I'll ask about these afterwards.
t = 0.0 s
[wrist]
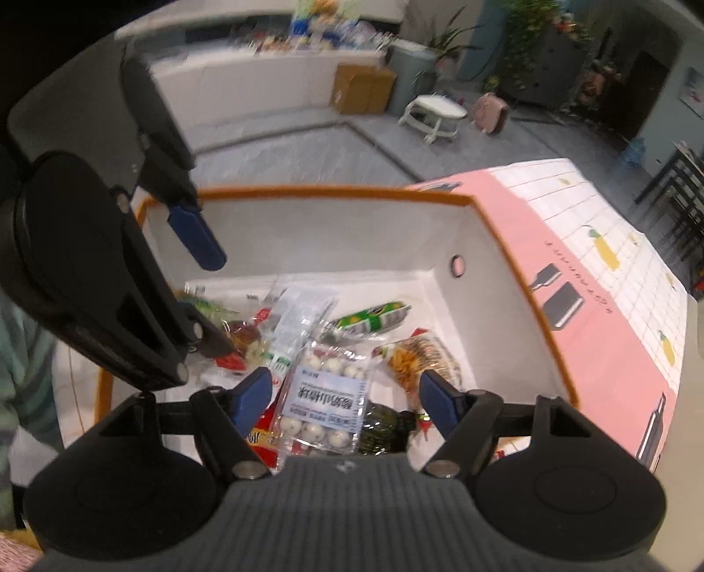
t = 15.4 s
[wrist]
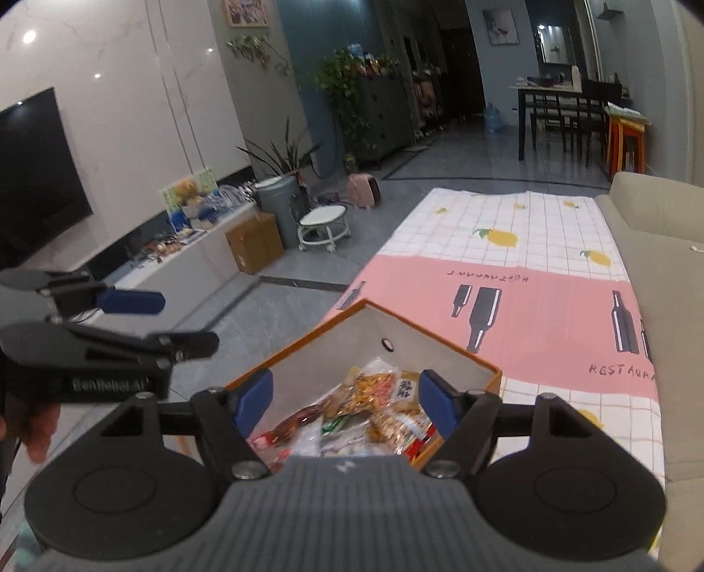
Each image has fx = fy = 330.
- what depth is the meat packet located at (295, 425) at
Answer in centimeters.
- Around 38.7 cm
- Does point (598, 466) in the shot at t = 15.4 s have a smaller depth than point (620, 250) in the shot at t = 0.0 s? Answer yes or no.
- Yes
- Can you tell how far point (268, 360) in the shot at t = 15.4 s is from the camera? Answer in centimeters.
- Around 37.7 cm
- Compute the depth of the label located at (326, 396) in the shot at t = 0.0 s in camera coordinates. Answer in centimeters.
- Around 22.0 cm
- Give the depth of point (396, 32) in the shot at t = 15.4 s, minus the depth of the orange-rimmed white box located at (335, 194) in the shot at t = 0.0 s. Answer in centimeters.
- 323.8 cm
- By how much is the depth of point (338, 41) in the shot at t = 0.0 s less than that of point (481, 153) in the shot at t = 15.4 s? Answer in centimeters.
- 163.8 cm
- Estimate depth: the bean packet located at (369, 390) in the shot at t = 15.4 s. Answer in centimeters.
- Around 39.3 cm
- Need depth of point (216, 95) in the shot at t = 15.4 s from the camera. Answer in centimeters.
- Around 169.6 cm
